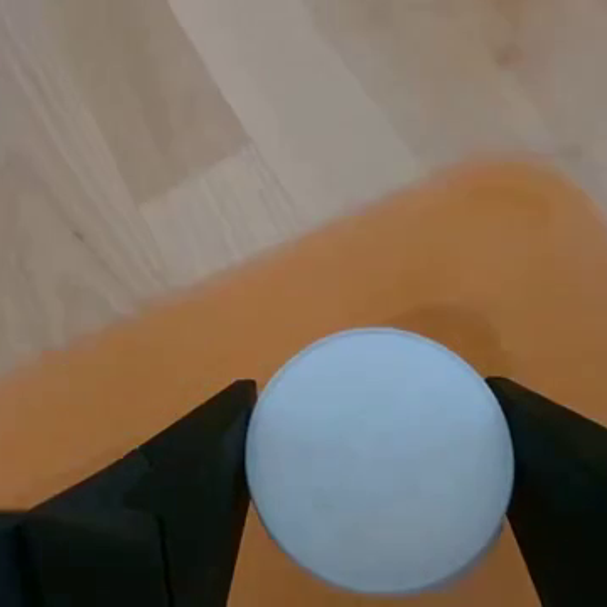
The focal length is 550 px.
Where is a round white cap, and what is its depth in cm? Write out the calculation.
Position in the image: (381, 454)
Endpoints: (247, 461), (513, 461)
Size in the image = 513 - 247 = 266 px
Actual size ≈ 4.3 cm
Depth = focal length · actual size / size in the image = 550 · 4.3 / 266 = 8.9 cm
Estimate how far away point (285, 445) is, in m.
0.090
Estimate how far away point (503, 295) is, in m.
0.171
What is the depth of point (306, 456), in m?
0.089
